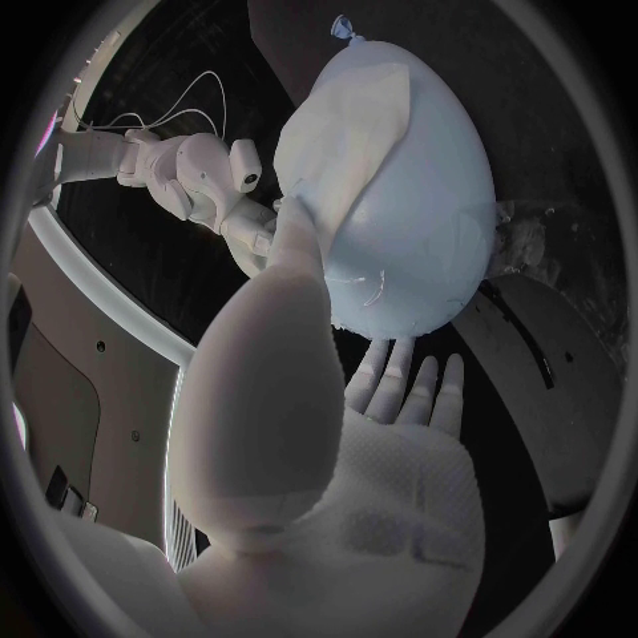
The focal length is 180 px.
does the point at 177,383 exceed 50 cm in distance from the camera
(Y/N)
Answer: Y
